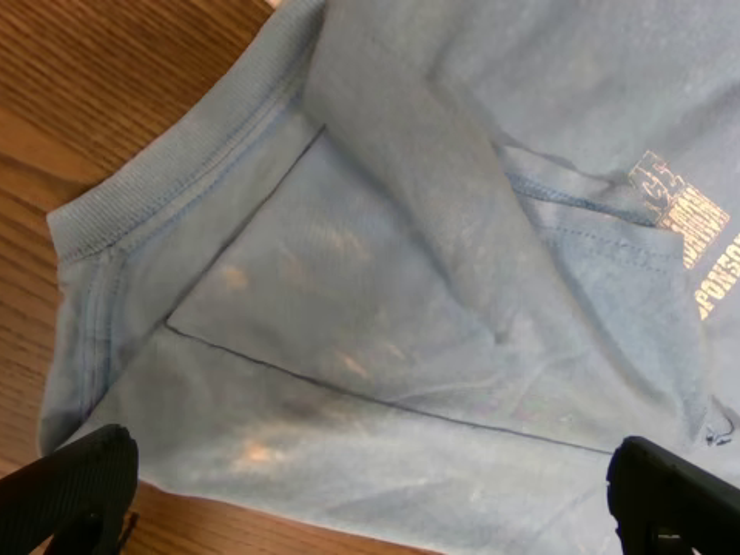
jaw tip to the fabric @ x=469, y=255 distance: 11.1 centimeters.
